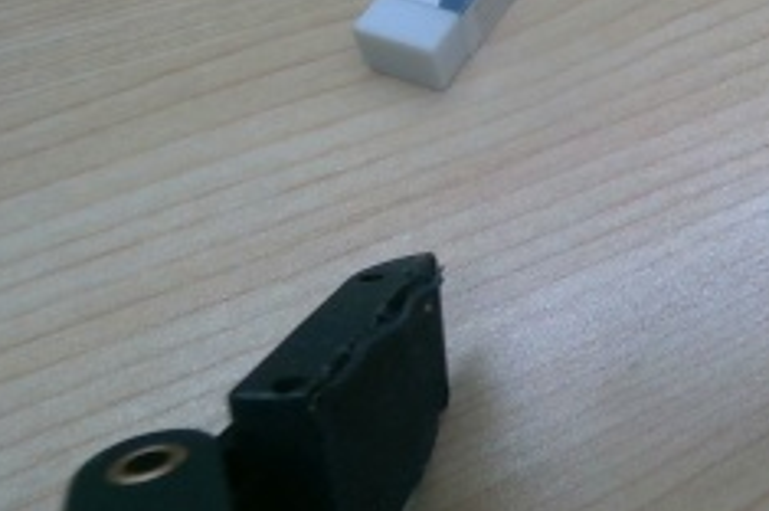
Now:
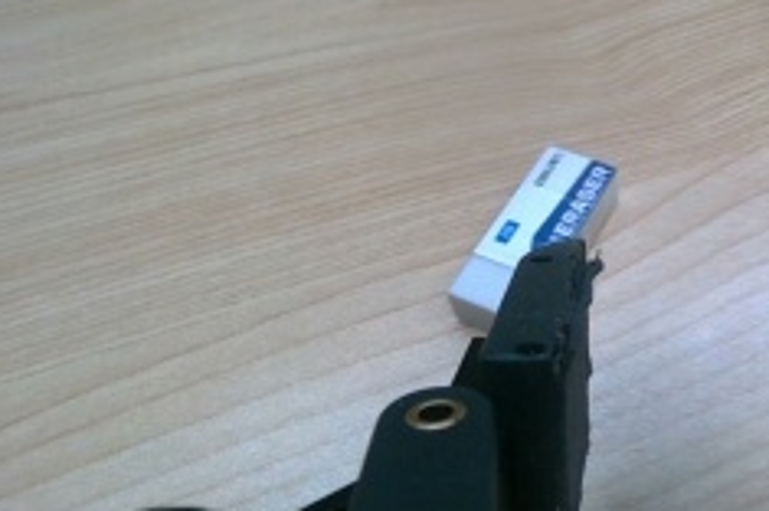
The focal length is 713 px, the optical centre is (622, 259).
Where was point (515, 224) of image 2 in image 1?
out of view
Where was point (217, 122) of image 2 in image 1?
out of view
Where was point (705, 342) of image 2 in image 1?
[634, 83]
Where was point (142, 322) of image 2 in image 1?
[21, 81]
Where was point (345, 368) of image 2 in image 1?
[247, 118]
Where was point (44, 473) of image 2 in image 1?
out of view
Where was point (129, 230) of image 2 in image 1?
out of view
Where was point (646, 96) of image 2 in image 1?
out of view
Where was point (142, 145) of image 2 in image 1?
out of view
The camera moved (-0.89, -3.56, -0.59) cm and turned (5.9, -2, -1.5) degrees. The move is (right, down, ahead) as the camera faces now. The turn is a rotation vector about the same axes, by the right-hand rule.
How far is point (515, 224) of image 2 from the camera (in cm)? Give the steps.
In image 1: out of view, so can't triangulate
Estimated depth ≈ 14.5 cm
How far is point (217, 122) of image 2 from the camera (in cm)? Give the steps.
In image 1: out of view, so can't triangulate
Estimated depth ≈ 18.1 cm
